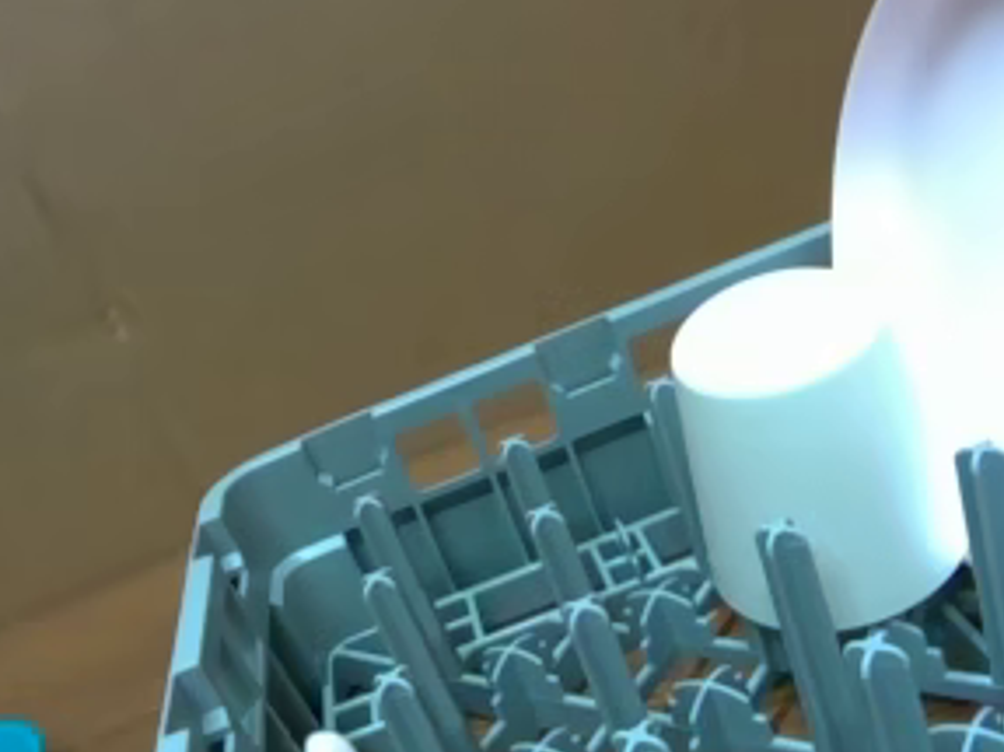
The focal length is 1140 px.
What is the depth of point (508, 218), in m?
0.575
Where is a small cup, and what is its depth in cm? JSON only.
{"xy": [816, 449], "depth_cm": 29.5}
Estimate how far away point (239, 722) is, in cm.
32.6
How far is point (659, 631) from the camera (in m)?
0.378
